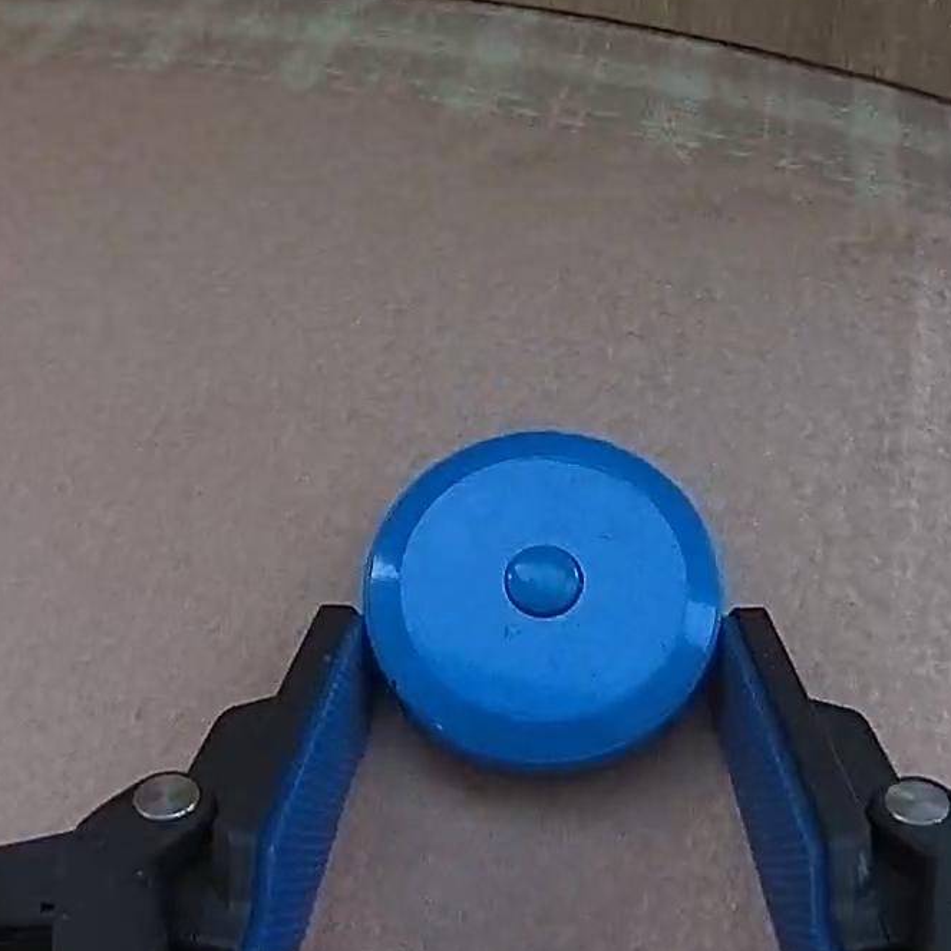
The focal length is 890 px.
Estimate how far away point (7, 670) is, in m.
0.120
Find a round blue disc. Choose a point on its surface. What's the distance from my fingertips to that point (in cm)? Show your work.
Where the fingertips would meet: pixel (546, 645), depth ≈ 12.9 cm
Round blue disc: pixel (545, 595), depth ≈ 11.2 cm
Forward = object depth - fingertip depth = 11.2 - 12.9 = -1.7 cm
Right of the fingertips ≈ 0.0 cm
Down from the fingertips ≈ -1.1 cm
Distance = √(forward² + right² + down²) = √((-1.7)² + 0.0² + (-1.1)²) = 2.0 cm
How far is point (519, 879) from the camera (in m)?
0.106
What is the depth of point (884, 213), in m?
0.177
